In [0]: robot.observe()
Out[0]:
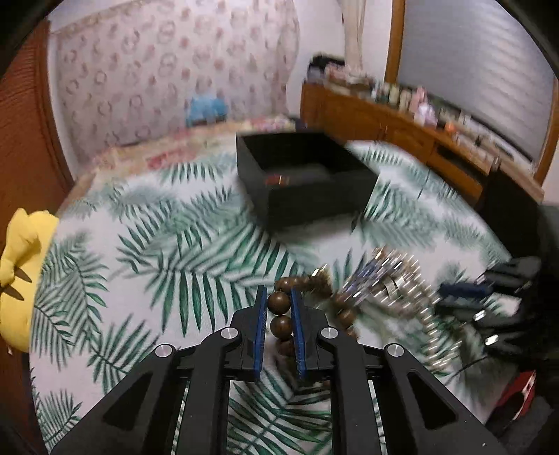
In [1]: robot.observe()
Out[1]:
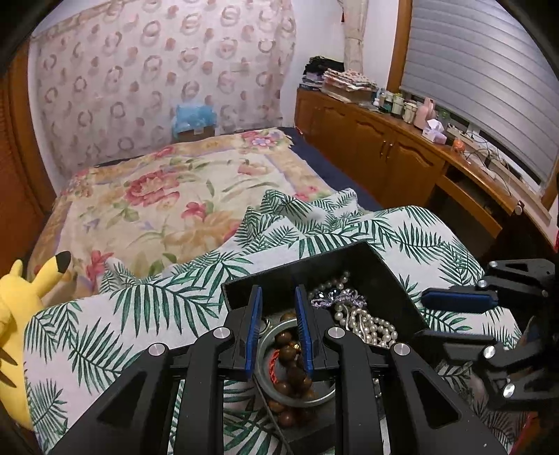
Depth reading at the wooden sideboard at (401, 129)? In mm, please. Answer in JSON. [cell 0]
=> {"estimate_mm": 1077}
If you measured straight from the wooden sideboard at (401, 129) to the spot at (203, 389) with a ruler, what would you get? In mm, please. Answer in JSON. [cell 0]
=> {"estimate_mm": 1493}
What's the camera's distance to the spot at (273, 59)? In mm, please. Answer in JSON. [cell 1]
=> {"estimate_mm": 1376}
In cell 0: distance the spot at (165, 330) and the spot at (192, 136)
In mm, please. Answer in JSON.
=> {"estimate_mm": 1259}
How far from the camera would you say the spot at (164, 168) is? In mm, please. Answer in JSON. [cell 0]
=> {"estimate_mm": 293}
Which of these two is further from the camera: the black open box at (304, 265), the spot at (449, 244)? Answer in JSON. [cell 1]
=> {"estimate": "spot at (449, 244)"}
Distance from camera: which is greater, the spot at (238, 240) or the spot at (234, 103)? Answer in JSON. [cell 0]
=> {"estimate": "spot at (234, 103)"}
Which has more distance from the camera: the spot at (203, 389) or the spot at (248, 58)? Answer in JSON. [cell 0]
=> {"estimate": "spot at (248, 58)"}
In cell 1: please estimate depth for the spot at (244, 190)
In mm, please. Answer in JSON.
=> {"estimate_mm": 798}
